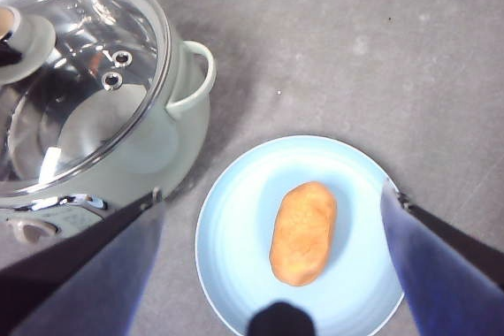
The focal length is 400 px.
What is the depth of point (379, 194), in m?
0.390
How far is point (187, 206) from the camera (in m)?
0.421
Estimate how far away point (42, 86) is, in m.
0.442
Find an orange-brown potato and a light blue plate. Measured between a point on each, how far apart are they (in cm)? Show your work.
Orange-brown potato: pixel (304, 225), depth ~ 33.6 cm
Light blue plate: pixel (353, 298), depth ~ 35.5 cm
Gap in the image plane ~ 8.2 cm
Depth gap = 35.5 - 33.6 = 1.9 cm
Total distance = sqrt(gap in the image plane**2 + depth gap**2) = sqrt(8.2**2 + 1.9**2) = 8.4 cm
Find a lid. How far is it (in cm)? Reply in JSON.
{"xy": [68, 106], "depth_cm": 47.0}
